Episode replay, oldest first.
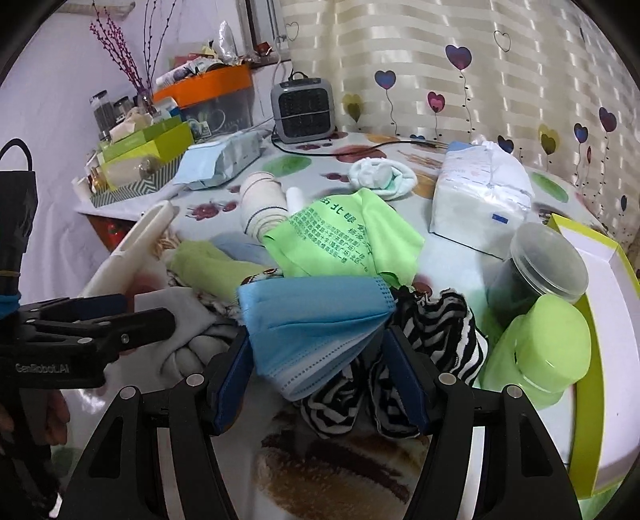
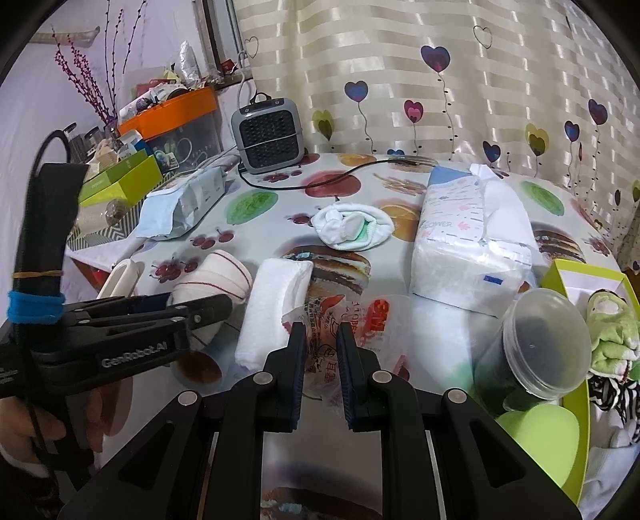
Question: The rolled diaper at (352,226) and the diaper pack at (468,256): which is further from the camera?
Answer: rolled diaper

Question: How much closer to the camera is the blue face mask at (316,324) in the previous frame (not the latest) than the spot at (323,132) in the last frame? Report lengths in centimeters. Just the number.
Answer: 38.0

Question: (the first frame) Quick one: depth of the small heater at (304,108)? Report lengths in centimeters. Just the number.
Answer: 39.4

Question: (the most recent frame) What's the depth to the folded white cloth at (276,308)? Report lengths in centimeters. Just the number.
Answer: 17.8

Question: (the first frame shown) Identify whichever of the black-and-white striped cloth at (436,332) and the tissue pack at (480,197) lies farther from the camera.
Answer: tissue pack

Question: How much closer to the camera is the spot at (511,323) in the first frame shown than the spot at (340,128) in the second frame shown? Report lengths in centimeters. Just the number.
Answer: 35.1

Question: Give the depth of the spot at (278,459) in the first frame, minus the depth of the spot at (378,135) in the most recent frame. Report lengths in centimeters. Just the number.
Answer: -34.1

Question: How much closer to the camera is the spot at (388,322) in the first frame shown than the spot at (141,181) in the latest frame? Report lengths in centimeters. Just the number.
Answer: 30.0

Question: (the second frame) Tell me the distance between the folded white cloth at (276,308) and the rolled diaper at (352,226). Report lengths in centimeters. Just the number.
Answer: 9.6

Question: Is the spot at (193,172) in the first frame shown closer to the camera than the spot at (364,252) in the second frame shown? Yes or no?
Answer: no

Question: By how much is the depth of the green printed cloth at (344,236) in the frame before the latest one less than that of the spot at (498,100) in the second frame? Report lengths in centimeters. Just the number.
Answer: 14.5

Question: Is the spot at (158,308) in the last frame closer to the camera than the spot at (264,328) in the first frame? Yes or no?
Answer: no

